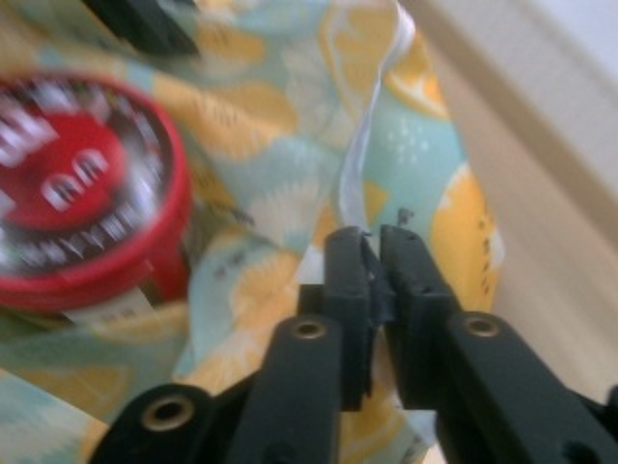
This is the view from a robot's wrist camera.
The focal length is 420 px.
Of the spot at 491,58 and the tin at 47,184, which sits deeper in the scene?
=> the spot at 491,58
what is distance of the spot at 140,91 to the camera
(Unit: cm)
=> about 12.3 centimetres
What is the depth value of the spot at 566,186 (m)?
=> about 0.234 metres
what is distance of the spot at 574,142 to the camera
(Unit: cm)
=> about 18.6 centimetres
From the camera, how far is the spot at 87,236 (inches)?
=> about 4.0 inches
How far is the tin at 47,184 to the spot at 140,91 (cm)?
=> about 3.8 centimetres
